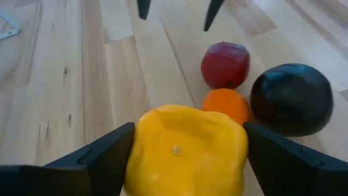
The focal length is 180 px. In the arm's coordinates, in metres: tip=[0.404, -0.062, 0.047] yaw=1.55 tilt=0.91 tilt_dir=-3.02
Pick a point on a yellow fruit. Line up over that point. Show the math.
Yellow fruit: pixel (187, 149)
Where the gripper would land: (191, 130)
Gap right in the image ≈ -0.002 m
Gap up in the image ≈ -0.015 m
Image right, in the arm's axes = (cos(yaw), sin(yaw)) = (cos(1.55), sin(1.55)) = (0.021, 1.000)
Image up, in the arm's axes = (-sin(yaw), cos(yaw)) = (-1.000, 0.021)
Move = gap right * image right + gap up * image up = -0.002 * (0.021, 1.000) + (-0.015) * (-1.000, 0.021) = (0.015, -0.002) m
Goal = tip + move = (0.404, -0.062) + (0.015, -0.002) = (0.419, -0.064) m
Distance to move = sqrt(0.015^2 + (-0.002)^2) = 0.015 m
Lined up before the move (within 0.02 m)? 0.015 < 0.02, so yes
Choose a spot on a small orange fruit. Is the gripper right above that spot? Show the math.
Small orange fruit: pixel (225, 105)
Where the gripper would land: (191, 130)
Gap right in the image ≈ 0.027 m
Gap up in the image ≈ 0.031 m
Image right, in the arm's axes = (cos(yaw), sin(yaw)) = (cos(1.55), sin(1.55)) = (0.021, 1.000)
Image up, in the arm's axes = (-sin(yaw), cos(yaw)) = (-1.000, 0.021)
Move = gap right * image right + gap up * image up = 0.027 * (0.021, 1.000) + 0.031 * (-1.000, 0.021) = (-0.030, 0.028) m
Goal = tip + move = (0.404, -0.062) + (-0.030, 0.028) = (0.374, -0.034) m
Distance to move = sqrt((-0.030)^2 + 0.028^2) = 0.041 m
Lined up (within 0.02 m)? 0.041 >= 0.02, so no
